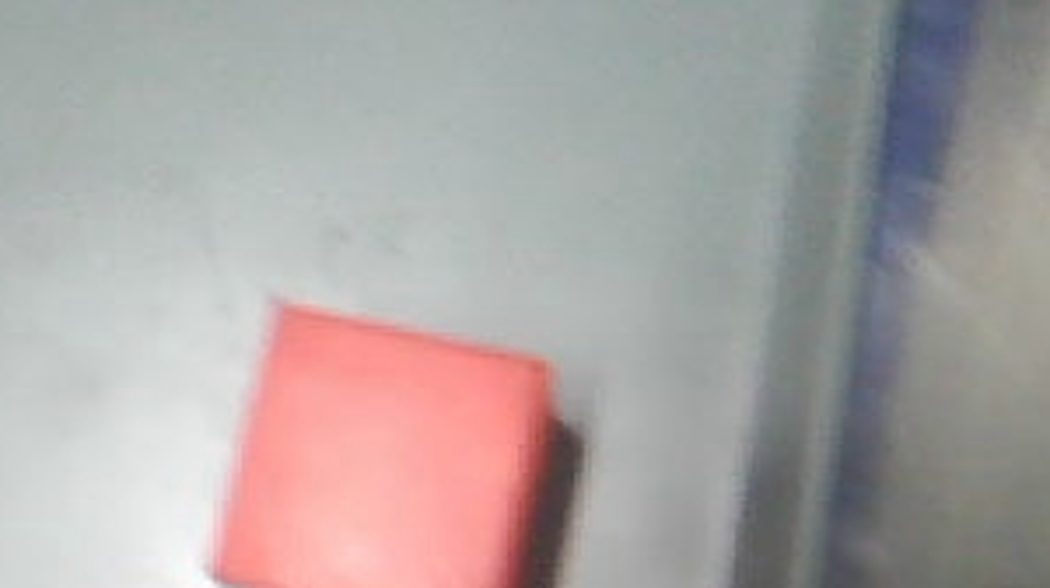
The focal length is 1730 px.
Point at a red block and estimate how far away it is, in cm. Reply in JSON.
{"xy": [400, 446], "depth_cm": 20.7}
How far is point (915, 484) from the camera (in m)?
0.240
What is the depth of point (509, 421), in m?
0.207
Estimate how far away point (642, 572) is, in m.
0.238
